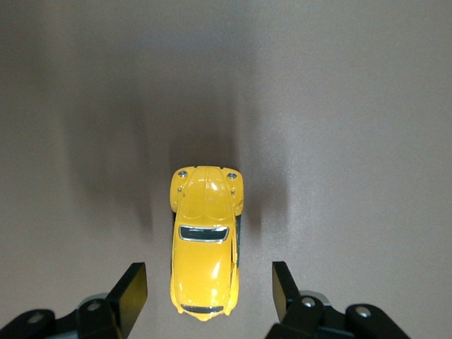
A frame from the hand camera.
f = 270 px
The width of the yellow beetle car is 3.7cm.
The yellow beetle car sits 15.0cm from the camera.
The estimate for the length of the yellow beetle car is 8.9cm.
